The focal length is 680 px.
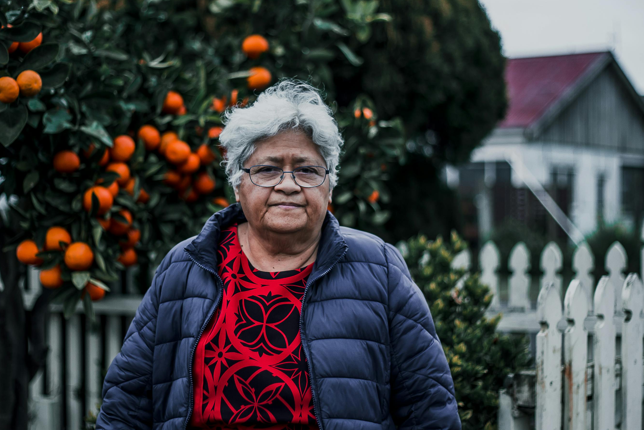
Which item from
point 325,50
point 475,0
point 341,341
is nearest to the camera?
point 341,341

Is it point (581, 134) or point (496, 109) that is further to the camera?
point (581, 134)

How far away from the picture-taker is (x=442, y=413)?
1711 millimetres

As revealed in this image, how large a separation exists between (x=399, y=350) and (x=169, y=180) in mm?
1378

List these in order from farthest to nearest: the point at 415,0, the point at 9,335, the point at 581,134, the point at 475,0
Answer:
the point at 581,134 → the point at 475,0 → the point at 415,0 → the point at 9,335

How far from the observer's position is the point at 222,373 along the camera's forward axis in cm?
172

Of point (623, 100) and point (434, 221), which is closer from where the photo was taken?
point (434, 221)

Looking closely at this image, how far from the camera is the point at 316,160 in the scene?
184 cm

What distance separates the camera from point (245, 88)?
3.19m

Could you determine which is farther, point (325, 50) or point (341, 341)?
point (325, 50)

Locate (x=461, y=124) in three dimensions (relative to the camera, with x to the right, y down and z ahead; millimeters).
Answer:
(1197, -781, 5901)

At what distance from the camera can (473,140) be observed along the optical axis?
6.14 meters

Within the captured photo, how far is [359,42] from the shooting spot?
14.8ft

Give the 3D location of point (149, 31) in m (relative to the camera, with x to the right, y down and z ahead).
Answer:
(-0.92, -0.97, 3.58)

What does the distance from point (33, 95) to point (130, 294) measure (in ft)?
4.75

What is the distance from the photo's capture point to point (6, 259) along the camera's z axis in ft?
9.10

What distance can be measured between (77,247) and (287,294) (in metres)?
0.91

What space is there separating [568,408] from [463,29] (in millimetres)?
3793

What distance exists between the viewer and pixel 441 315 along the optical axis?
2600 mm

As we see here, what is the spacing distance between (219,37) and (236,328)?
9.23ft

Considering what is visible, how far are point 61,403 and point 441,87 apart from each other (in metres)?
3.38

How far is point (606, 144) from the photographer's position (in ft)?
63.3

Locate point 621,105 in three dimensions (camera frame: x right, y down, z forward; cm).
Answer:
(877, -322, 2028)
